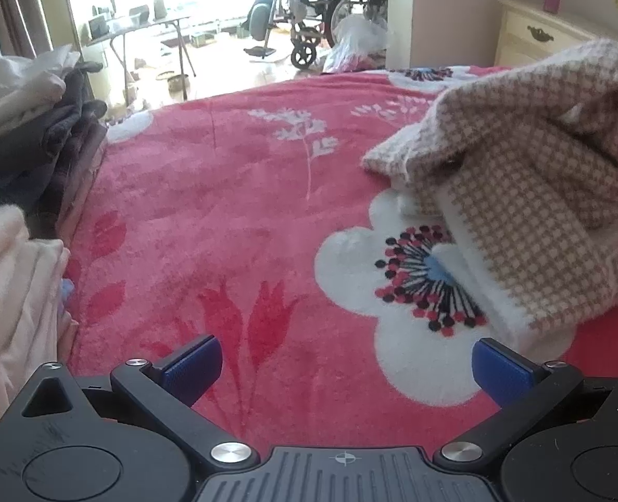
Question: From the viewpoint of this shot, is the spot at x=76, y=387 under 0.2 m away?
Answer: yes

Question: Which is closer: the spot at x=42, y=324, the spot at x=182, y=175? Answer in a sentence.
Answer: When the spot at x=42, y=324 and the spot at x=182, y=175 are compared by distance to the camera, the closer is the spot at x=42, y=324.

Question: Give the depth of the spot at x=111, y=424 relative to the camera. [m] Answer in a sentence.
Answer: The spot at x=111, y=424 is at a depth of 0.068 m.

Question: What is the distance between the camera and the spot at x=506, y=179, in m? Answer in a sentence.
Answer: In this image, the depth of the spot at x=506, y=179 is roughly 0.332 m.

Question: From where this photo was taken, how far away is the spot at x=465, y=288, in m? Answer in a sentence.
Answer: The distance from the camera to the spot at x=465, y=288 is 0.322 m.

